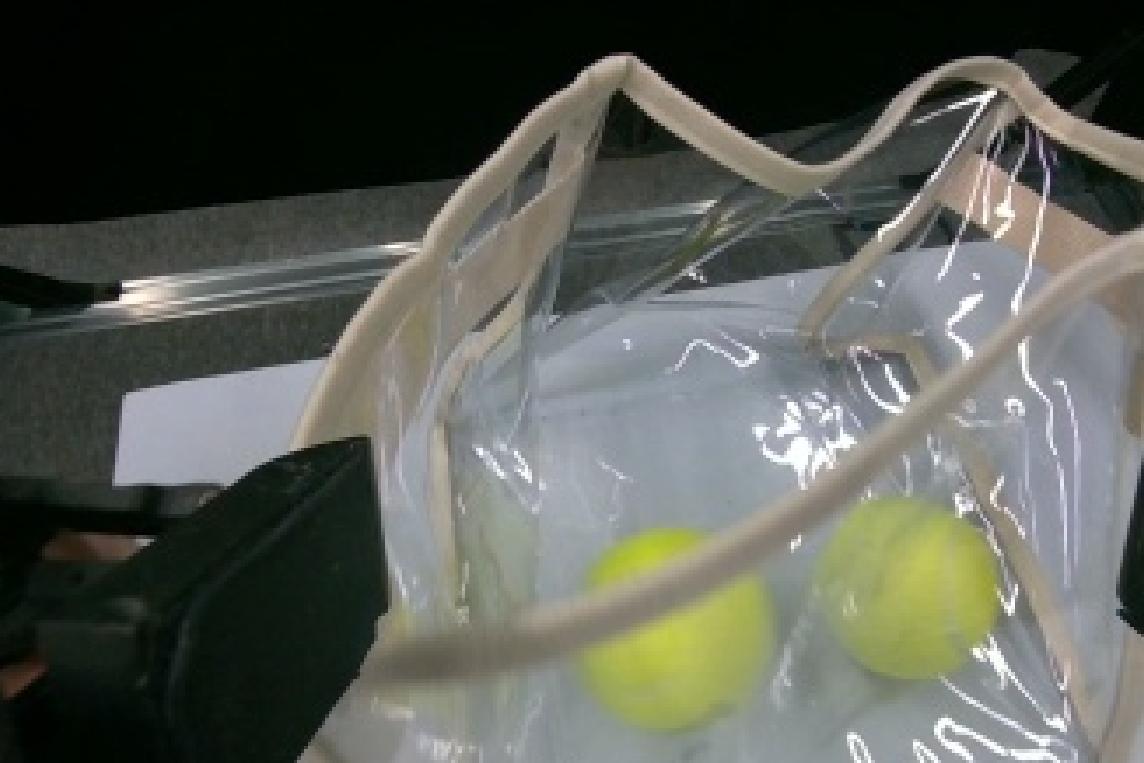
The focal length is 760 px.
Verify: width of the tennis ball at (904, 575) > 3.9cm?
yes
